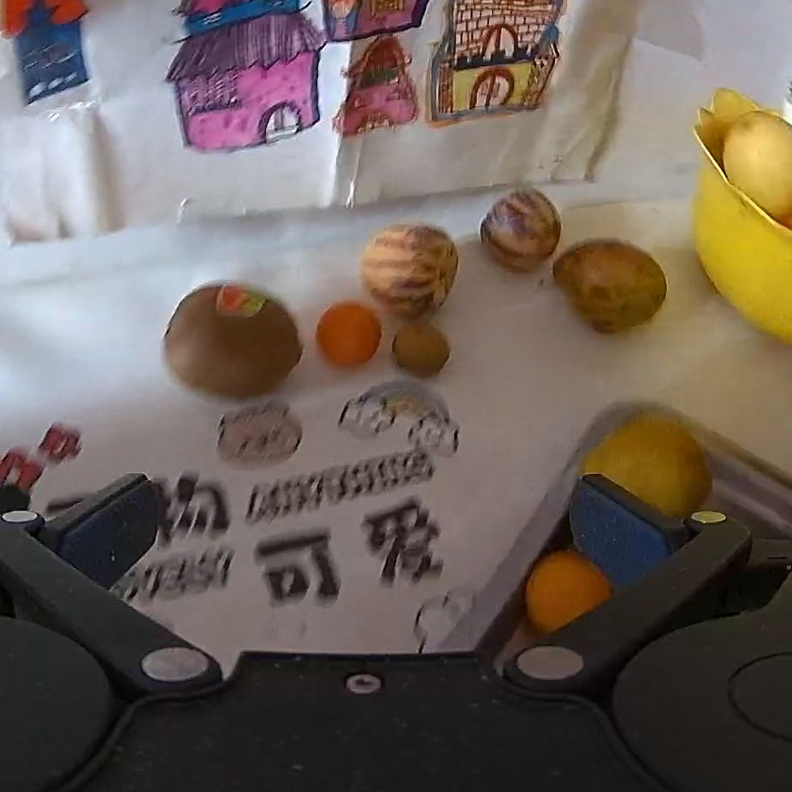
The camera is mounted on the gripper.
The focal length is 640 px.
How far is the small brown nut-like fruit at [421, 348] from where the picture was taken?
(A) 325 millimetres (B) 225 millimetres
A
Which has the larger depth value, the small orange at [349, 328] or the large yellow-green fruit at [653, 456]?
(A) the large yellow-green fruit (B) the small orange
B
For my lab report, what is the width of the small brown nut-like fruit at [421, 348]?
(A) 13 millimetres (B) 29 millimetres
B
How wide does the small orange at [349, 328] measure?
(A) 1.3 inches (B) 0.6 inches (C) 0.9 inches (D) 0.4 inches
A
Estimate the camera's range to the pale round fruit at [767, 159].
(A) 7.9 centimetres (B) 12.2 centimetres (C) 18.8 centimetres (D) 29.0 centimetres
D
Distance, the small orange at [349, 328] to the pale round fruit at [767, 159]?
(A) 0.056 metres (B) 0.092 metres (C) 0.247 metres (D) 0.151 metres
C
